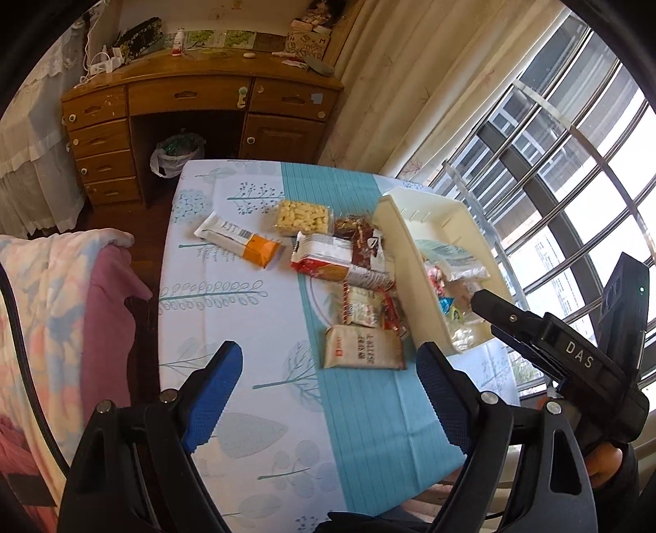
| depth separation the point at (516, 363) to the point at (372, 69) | 12.7 cm. |
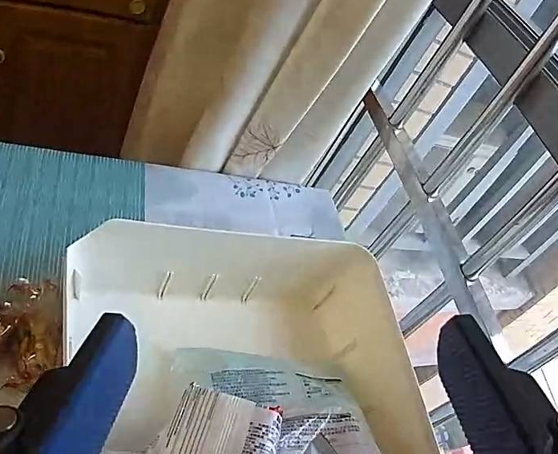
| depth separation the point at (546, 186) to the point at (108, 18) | 43.6 cm. |
